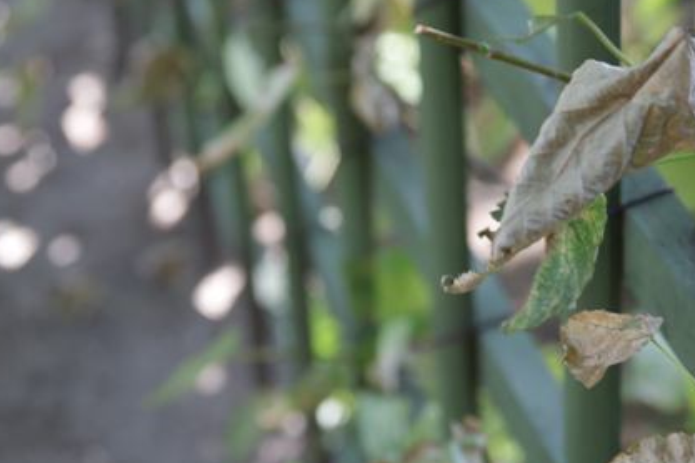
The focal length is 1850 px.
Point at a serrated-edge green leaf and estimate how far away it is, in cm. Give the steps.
Location: (564, 268)
Edge pixels: (519, 332), (605, 197)
Span in pixels = sqrt((605 - 519)**2 + (332 - 197)**2) = 160 px
Physical span ~ 4.6 cm
Distance from the camera = focal length * physical span / span in pixels = 1850 * 4.6 / 160 = 53.2 cm
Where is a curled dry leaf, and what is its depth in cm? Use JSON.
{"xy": [612, 137], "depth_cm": 49.2}
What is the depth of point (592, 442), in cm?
71.7
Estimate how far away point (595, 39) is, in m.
0.63
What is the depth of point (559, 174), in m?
0.50
